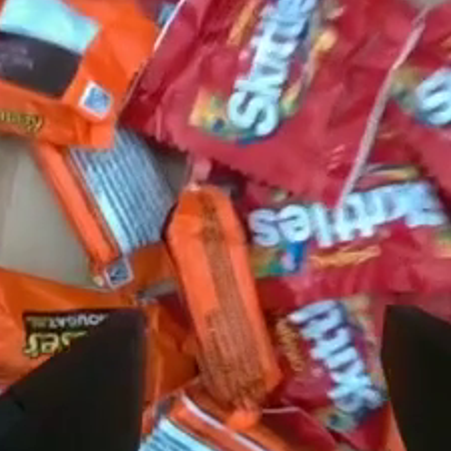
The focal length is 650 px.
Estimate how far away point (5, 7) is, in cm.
18.7
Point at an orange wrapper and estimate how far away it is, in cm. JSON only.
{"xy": [229, 301], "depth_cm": 18.0}
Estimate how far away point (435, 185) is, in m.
0.194
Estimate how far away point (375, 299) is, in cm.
19.1
